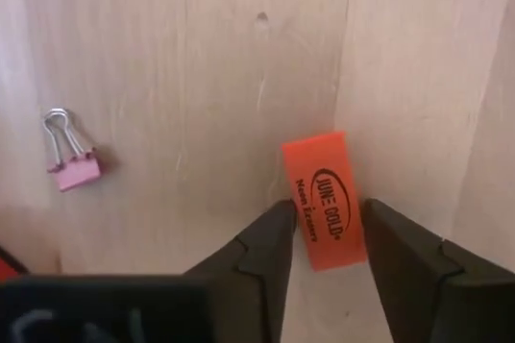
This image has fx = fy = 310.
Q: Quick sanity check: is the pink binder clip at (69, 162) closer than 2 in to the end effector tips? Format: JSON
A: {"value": false}
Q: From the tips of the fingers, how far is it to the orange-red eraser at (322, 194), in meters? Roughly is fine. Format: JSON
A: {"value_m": 0.02}
